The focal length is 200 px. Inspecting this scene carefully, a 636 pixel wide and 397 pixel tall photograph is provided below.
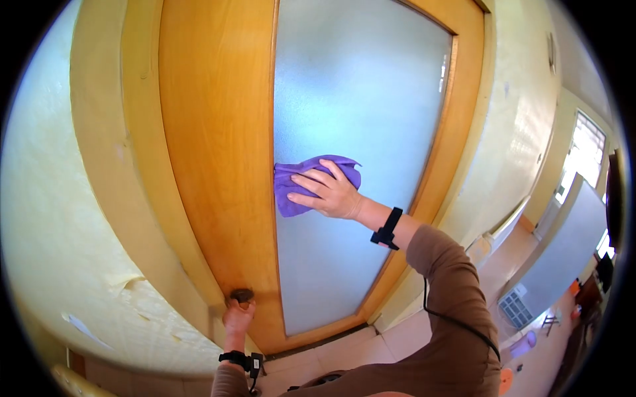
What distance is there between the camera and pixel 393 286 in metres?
1.054

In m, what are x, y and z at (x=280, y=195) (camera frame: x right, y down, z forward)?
(-0.052, -0.009, 0.351)

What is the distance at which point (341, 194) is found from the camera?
373mm

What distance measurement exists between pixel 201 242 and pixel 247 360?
0.295 m

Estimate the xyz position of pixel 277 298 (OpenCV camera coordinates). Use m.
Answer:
(-0.109, 0.311, 0.594)

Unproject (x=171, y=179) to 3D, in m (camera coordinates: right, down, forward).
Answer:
(-0.221, -0.034, 0.266)

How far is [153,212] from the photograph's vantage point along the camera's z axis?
0.254 metres

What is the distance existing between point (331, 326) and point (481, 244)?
3.163ft

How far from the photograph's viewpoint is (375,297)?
1141 mm

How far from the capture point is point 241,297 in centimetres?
50.2

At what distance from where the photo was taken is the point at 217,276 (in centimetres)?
44.5

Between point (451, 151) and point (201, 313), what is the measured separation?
32.54 inches

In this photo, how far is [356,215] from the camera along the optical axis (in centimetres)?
40.1

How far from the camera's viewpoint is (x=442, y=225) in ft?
2.258

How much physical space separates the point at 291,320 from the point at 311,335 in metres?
0.450

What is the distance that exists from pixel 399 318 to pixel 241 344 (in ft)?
3.911

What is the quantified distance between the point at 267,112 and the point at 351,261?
90.3cm

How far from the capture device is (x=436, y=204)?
0.640 metres
